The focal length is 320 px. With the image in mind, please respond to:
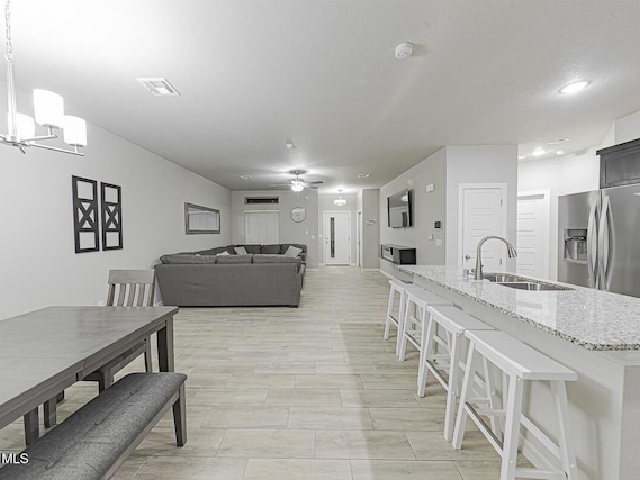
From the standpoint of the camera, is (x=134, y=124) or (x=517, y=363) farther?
(x=134, y=124)

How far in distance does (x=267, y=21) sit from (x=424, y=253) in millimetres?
5110

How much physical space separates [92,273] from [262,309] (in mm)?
2387

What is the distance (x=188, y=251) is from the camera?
6.80 m

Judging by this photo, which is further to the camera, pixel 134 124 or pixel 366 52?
pixel 134 124

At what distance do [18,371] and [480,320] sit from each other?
99.9 inches

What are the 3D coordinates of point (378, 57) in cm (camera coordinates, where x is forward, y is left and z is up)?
(245, -44, 138)

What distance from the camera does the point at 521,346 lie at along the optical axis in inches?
63.7

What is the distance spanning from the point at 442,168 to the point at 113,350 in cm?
515

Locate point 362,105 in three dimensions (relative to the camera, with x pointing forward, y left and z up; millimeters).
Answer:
(3357, -439, 1405)

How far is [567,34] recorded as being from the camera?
2221 millimetres

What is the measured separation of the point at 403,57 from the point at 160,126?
2.98m

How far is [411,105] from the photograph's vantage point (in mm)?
3398

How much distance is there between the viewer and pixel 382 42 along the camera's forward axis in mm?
2247

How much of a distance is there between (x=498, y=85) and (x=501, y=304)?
88.3 inches

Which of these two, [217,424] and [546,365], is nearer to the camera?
[546,365]

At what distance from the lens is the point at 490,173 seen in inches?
206

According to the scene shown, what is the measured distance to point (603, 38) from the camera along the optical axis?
229 centimetres

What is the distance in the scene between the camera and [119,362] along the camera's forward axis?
2069 mm

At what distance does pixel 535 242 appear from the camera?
21.7 ft

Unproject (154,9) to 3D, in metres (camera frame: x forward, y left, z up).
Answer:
(1.83, 0.96, 1.34)

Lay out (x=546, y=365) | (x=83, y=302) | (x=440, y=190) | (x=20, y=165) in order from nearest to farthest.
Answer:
(x=546, y=365) < (x=20, y=165) < (x=83, y=302) < (x=440, y=190)

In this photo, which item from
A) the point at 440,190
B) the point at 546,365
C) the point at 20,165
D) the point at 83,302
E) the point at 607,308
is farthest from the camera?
the point at 440,190
